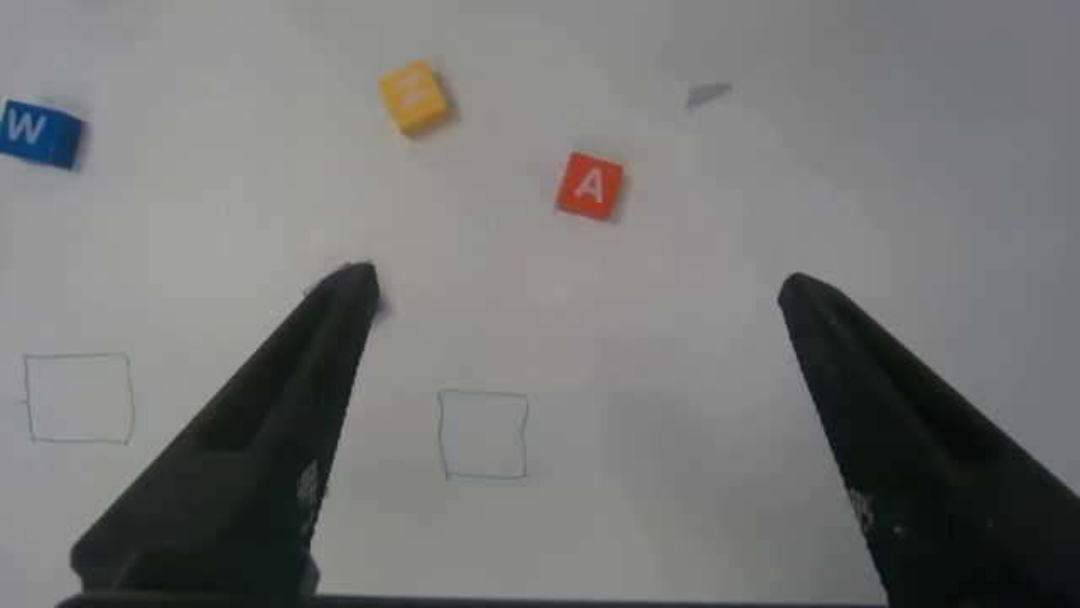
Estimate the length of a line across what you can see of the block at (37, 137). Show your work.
True size ≈ 2.9 cm
Opposite edges: (32, 161), (44, 108)
Apparent size = √((44 − 32)² + (161 − 108)²) = 54 px
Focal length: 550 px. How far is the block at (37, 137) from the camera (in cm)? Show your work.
Distance = focal length × true size ÷ apparent size = 550 × 2.9 ÷ 54 = 29.5 cm
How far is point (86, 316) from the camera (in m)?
0.307
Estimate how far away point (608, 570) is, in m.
0.312
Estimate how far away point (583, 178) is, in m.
0.300
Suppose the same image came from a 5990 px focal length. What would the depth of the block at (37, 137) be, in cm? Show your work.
Distance = focal length × true size ÷ apparent size = 5990 × 2.9 ÷ 54 = 321.7 cm
